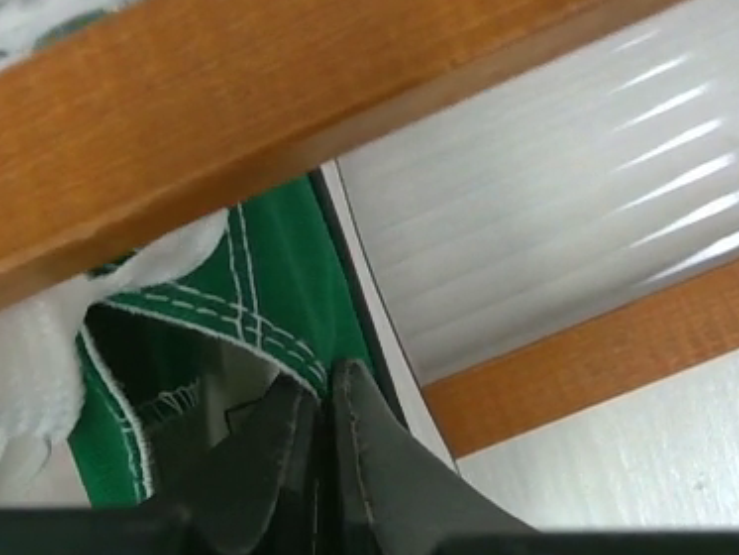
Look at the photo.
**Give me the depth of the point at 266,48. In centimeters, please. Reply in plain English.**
The point at 266,48 sits about 6.9 centimetres away.

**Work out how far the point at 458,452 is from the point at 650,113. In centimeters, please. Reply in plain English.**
Roughly 10.7 centimetres in a straight line.

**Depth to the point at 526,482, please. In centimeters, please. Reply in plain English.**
About 21.1 centimetres.

